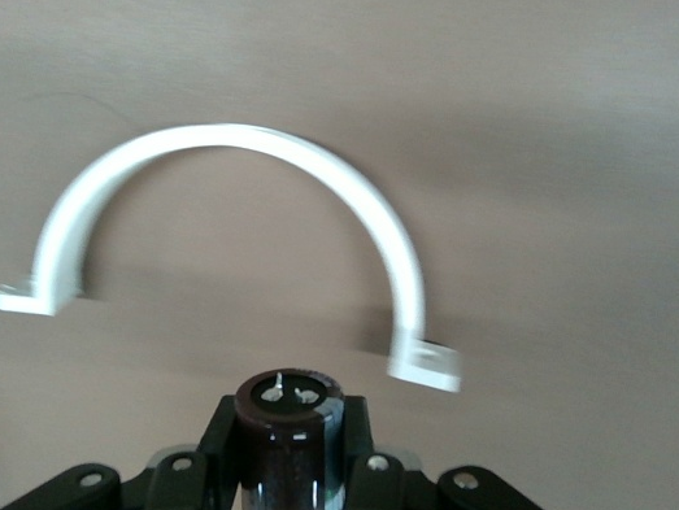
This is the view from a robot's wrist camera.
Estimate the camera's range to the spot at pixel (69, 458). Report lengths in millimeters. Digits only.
262
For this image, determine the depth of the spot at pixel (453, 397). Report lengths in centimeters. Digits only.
23.9
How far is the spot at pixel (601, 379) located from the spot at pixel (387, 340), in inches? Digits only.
3.9
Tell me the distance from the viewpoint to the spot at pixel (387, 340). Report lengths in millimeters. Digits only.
231
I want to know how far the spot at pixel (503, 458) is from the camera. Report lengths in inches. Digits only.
9.8
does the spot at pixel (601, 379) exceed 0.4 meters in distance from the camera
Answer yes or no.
no
